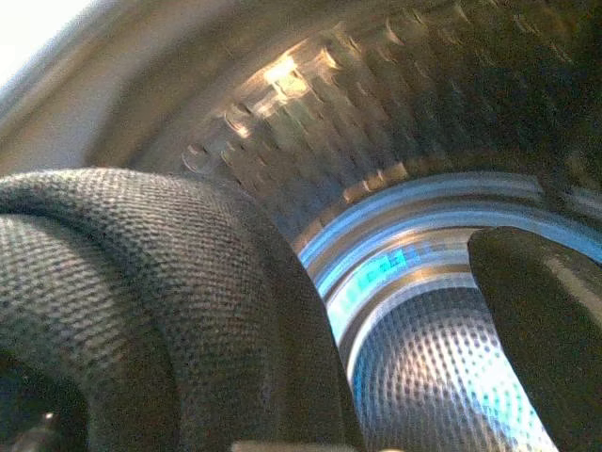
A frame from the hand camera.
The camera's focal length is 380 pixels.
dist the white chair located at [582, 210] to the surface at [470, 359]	not in this picture
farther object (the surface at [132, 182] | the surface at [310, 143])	the surface at [310, 143]
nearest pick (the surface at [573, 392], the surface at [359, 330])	the surface at [573, 392]
